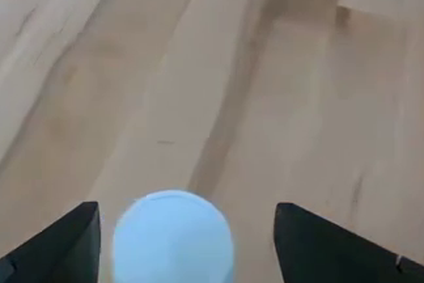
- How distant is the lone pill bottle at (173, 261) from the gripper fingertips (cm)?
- I estimate 2.0 centimeters.
